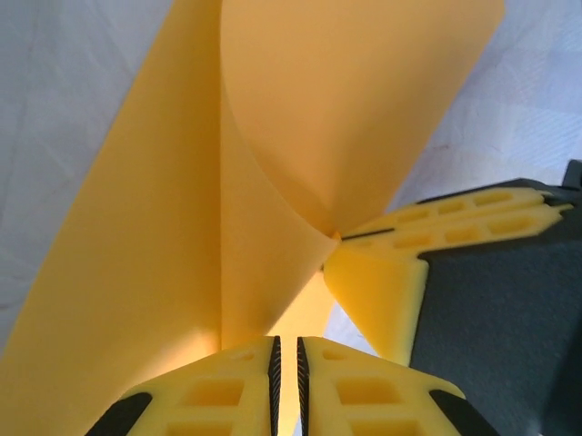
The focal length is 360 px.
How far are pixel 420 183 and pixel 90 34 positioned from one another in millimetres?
123

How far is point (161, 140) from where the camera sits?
0.071 meters

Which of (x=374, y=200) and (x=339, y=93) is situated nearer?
(x=339, y=93)

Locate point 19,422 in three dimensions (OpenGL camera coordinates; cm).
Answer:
(-5.6, -4.3, -7.4)

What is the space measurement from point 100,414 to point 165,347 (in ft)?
0.070

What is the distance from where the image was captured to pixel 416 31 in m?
0.107

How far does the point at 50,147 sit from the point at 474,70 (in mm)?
144

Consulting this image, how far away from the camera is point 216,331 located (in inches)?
4.02

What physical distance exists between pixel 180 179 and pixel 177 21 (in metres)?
0.030

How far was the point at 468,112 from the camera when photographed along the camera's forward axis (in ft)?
0.479

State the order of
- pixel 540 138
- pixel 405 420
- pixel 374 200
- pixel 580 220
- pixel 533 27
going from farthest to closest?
pixel 540 138, pixel 533 27, pixel 374 200, pixel 580 220, pixel 405 420

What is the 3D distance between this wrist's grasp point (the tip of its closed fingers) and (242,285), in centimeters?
2.2

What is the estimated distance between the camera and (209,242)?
0.089 m

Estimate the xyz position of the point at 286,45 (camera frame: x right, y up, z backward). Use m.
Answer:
(0.000, 0.040, -0.082)

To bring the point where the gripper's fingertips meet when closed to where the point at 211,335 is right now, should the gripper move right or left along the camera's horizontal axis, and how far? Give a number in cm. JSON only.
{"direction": "left", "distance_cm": 2.2}

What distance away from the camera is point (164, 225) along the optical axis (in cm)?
7.8

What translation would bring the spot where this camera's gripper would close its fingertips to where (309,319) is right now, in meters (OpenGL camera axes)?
(0.008, 0.000, -0.034)

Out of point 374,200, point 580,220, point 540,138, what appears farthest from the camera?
point 540,138

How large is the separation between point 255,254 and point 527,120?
0.181m

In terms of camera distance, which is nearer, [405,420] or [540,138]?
[405,420]

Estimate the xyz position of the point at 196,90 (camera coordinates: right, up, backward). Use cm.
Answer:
(-1.8, 2.6, -7.2)

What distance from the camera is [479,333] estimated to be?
3.31 inches

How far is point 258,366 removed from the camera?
2.83 inches

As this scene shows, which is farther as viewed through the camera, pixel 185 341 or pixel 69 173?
pixel 185 341

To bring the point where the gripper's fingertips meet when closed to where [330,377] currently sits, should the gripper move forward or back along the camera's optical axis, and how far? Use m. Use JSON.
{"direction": "back", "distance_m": 0.025}

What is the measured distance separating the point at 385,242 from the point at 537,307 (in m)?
0.039

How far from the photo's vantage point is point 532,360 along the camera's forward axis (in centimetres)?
8.2
